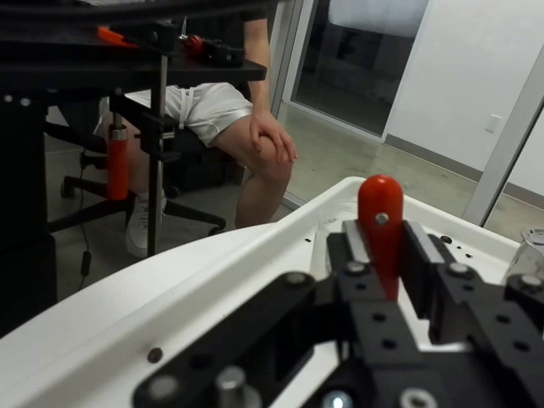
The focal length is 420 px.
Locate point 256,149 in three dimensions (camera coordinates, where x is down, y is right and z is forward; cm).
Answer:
(-14.7, -3.9, 112.0)

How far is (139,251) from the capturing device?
122.1cm

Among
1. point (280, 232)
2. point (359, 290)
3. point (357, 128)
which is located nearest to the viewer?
point (359, 290)

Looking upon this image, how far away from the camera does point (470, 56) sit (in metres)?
2.541

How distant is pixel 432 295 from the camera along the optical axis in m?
0.129

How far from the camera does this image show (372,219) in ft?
0.526

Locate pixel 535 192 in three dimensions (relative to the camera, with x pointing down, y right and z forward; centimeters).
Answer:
(-7.2, 171.4, 258.4)

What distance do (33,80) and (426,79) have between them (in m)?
2.822

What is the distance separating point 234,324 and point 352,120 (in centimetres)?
326.8

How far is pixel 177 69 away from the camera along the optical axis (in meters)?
0.429

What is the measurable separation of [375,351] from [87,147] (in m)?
1.099

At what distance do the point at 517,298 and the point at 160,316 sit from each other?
0.219 metres

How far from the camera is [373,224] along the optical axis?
0.160 m

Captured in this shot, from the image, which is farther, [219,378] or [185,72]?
[185,72]

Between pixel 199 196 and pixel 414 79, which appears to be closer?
pixel 199 196

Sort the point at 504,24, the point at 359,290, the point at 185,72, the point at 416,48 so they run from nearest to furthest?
the point at 359,290 < the point at 185,72 < the point at 504,24 < the point at 416,48

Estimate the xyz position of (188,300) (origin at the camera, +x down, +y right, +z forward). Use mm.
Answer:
(67, -58, 295)

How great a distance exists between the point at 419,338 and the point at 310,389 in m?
0.110

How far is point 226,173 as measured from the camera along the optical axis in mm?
1960

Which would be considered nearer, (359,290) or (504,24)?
(359,290)

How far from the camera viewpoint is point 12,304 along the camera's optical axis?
466 mm

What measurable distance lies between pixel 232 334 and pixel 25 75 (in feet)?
1.023

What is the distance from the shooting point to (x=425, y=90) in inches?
109.42
